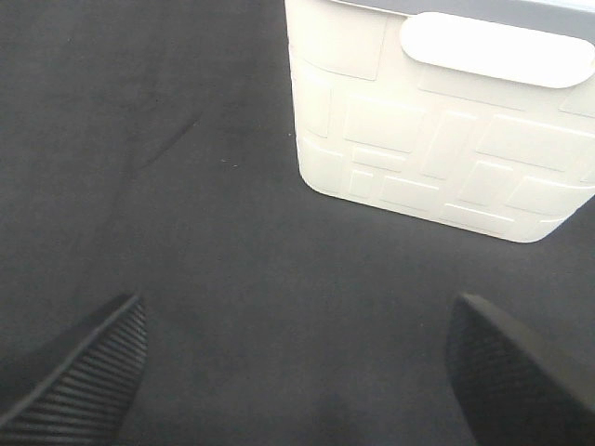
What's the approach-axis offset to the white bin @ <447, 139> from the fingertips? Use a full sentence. For the fingertips to be even with the white bin @ <447, 139>, the arm must advance 18 cm.
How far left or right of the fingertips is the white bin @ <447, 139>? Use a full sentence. The sideways correction needed to align the end effector with the white bin @ <447, 139> is 10 cm to the right.
